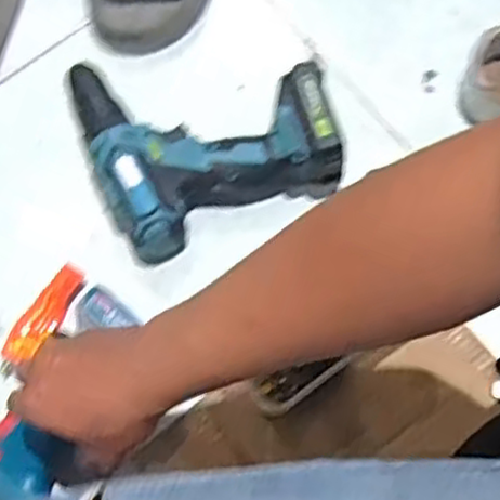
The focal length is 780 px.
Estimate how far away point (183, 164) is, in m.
0.663
